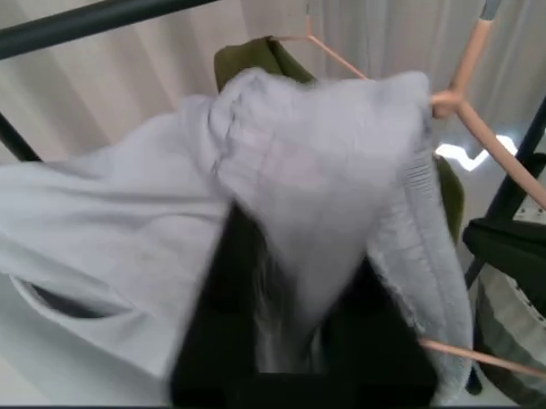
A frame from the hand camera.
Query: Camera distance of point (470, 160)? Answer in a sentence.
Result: In camera coordinates, point (470, 160) has a depth of 64.1 inches.
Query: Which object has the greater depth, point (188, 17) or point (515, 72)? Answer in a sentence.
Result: In this photo, of point (188, 17) and point (515, 72), the more distant one is point (515, 72).
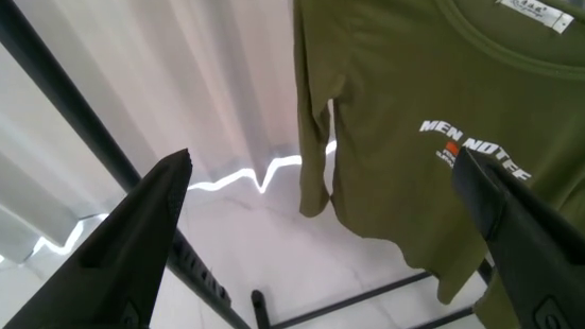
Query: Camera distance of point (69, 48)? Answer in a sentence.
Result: In camera coordinates, point (69, 48) has a depth of 34.1 inches.
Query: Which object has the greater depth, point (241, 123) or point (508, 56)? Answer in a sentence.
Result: In this photo, of point (241, 123) and point (508, 56), the more distant one is point (241, 123).
